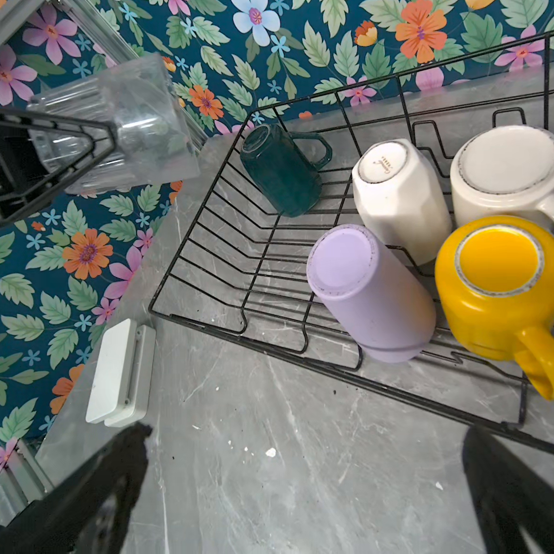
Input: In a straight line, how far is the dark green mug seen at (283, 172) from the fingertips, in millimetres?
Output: It's 368 millimetres.
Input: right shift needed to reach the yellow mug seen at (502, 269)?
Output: yes
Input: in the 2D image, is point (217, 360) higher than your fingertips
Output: Yes.
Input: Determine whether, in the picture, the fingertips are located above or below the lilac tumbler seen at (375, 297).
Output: The fingertips appear below the lilac tumbler seen at (375, 297) in the picture.
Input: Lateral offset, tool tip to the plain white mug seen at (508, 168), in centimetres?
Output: Close to 17.1 centimetres right.
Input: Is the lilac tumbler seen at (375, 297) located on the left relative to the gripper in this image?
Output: no
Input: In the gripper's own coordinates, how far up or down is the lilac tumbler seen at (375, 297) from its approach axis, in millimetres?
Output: It's 41 millimetres down.
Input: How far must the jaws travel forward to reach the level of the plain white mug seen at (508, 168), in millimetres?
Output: Around 199 millimetres forward.
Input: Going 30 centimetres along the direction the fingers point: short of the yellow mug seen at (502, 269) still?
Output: no
